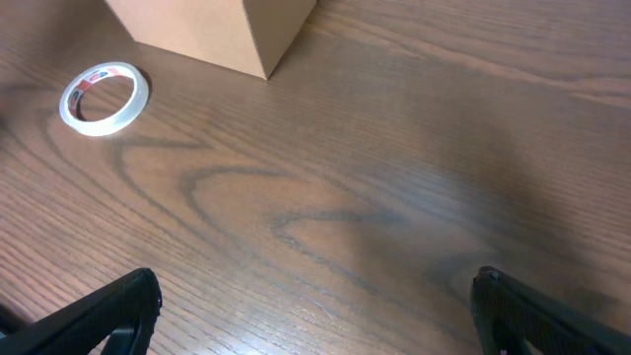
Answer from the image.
Operator: Is the tape roll at column 97, row 128 positioned less than 57 centimeters from the arm's fingertips? Return a boolean.
Robot: True
